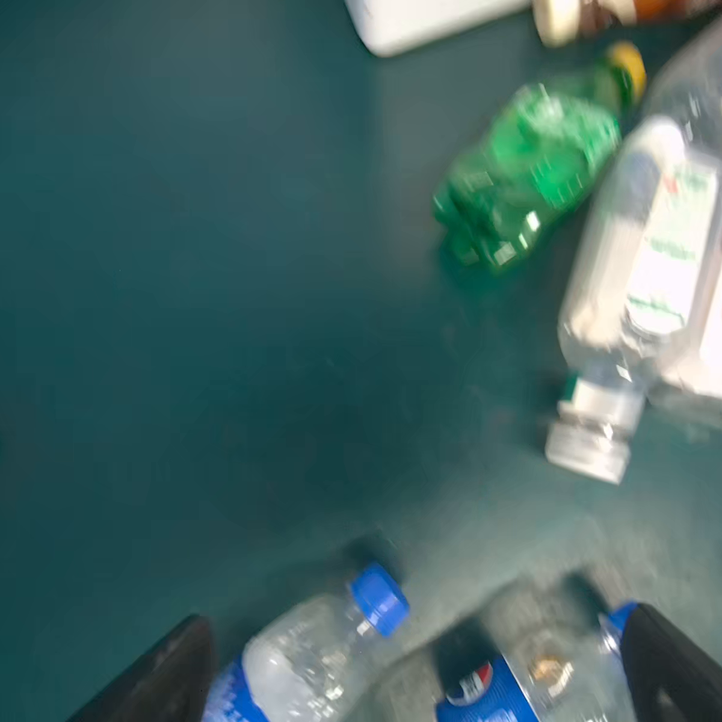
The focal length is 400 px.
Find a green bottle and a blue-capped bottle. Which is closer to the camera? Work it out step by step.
Green bottle: at (526, 174), depth ≈ 22.3 cm
Blue-capped bottle: at (306, 668), depth ≈ 18.3 cm
Depths: 18.3 < 22.3
Closer: blue-capped bottle
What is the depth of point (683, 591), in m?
0.232
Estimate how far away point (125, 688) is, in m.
0.071
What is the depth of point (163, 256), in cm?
26.0
